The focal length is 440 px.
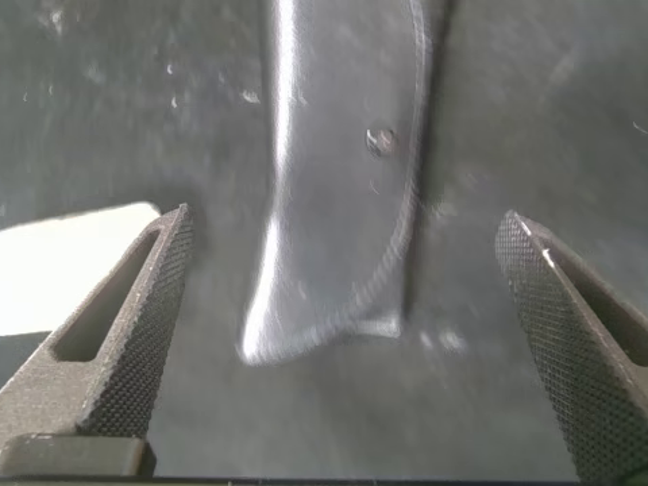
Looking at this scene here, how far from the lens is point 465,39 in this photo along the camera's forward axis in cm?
16.2

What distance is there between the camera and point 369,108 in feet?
0.564

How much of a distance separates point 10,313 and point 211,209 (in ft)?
0.330

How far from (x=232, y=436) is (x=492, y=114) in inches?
7.98

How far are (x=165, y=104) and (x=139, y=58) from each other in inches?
0.87

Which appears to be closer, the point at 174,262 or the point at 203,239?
the point at 174,262

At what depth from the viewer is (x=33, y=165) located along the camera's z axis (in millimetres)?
216

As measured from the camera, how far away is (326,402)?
217mm

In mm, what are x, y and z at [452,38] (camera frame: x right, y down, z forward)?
(47, -75, 162)

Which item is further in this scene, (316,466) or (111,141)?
(316,466)

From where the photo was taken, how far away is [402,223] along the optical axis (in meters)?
0.184

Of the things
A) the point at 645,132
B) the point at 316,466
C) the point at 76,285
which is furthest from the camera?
the point at 316,466

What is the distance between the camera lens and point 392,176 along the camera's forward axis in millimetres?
179

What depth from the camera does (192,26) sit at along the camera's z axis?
180mm

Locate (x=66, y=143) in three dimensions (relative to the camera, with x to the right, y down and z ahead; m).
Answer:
(-0.125, -0.048, 0.208)

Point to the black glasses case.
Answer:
[342, 176]

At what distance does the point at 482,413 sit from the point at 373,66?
0.159 metres

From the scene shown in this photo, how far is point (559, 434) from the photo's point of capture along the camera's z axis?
0.198 meters
